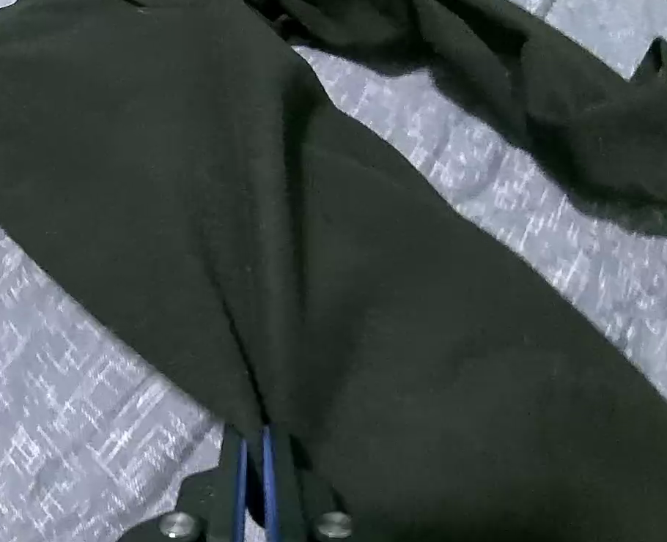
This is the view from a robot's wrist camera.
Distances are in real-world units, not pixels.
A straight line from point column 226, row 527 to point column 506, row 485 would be 10.1 centimeters long.
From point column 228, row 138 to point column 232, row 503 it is 15.4 centimeters.
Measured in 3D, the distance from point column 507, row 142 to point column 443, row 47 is 6.8 centimeters.
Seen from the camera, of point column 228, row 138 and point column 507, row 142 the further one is point column 507, row 142.
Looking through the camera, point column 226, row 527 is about 7.5 centimeters away.
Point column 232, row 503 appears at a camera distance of 8.3 centimeters.
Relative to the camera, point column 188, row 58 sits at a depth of 22.7 centimeters.
